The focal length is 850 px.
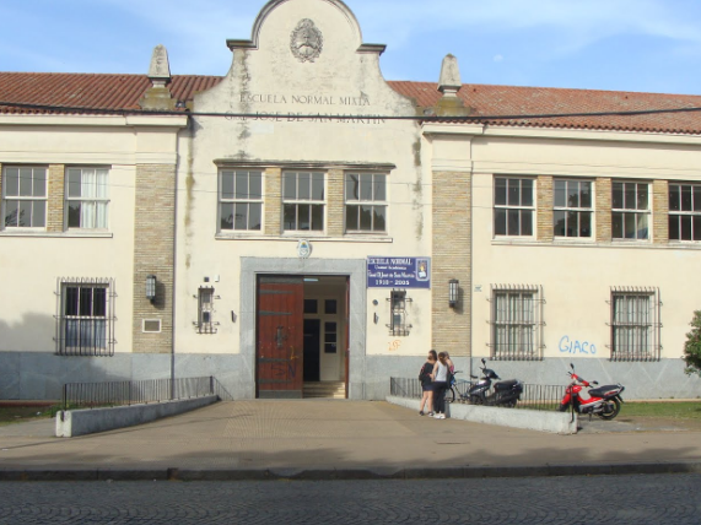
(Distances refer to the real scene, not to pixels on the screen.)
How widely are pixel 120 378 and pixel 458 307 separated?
9378 mm

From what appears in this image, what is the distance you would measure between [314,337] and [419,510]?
736 inches

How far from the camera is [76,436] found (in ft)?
49.8

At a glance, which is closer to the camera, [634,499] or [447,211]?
[634,499]

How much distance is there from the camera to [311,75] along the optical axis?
23.7 meters

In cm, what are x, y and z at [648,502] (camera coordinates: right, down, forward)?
(349, 281, 989)

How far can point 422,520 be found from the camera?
8.93 m

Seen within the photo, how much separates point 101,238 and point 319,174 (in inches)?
246

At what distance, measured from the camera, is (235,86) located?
77.0 feet

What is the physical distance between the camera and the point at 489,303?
2381 cm

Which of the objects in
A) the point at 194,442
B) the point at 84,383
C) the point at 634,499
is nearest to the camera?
the point at 634,499

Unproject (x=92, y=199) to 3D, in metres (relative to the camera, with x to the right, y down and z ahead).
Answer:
(-7.11, -1.74, 23.34)

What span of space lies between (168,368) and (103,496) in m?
12.6

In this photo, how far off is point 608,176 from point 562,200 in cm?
149

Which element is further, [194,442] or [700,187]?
[700,187]

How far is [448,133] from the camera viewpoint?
23594 mm

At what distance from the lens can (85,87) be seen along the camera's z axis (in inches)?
1026

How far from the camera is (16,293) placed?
23.0 metres

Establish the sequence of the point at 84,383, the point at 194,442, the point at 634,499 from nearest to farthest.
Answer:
1. the point at 634,499
2. the point at 194,442
3. the point at 84,383

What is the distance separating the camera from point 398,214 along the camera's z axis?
23640mm

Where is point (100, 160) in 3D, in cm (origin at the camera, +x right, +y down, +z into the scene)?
(-687, -281, 2324)

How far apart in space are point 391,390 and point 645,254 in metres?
8.43

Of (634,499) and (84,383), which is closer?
(634,499)
